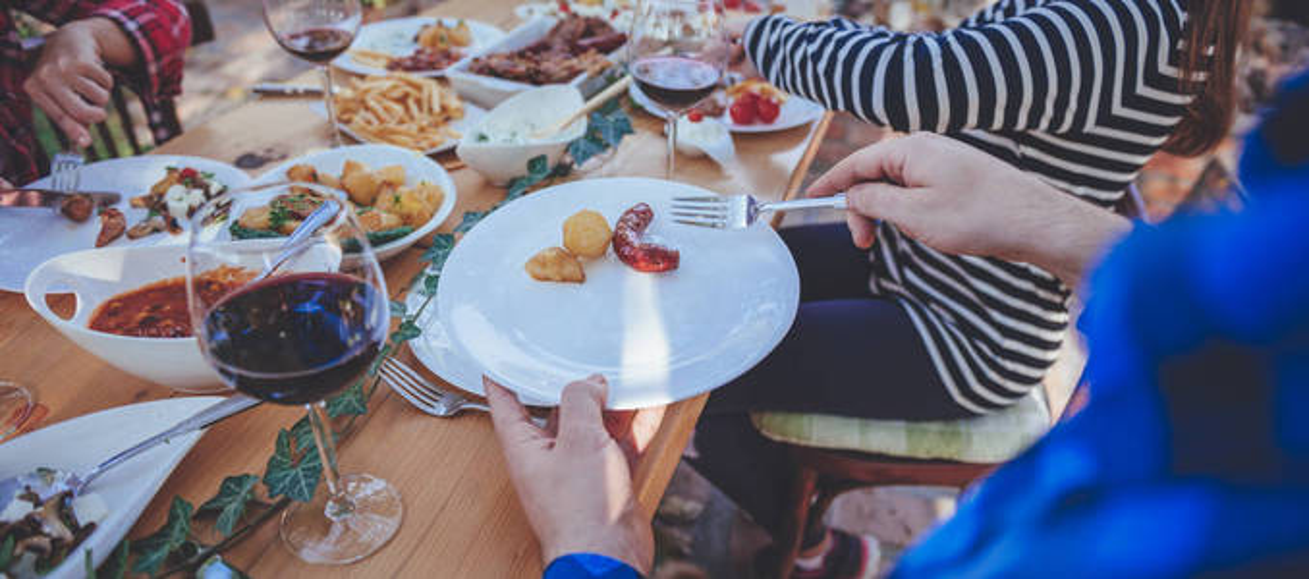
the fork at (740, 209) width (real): 2.7 cm
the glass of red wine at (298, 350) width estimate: 9.4 cm
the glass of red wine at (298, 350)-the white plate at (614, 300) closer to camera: the glass of red wine
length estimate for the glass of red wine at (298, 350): 20.8 cm
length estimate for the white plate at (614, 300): 25.9 cm
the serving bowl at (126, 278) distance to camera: 60.7 cm
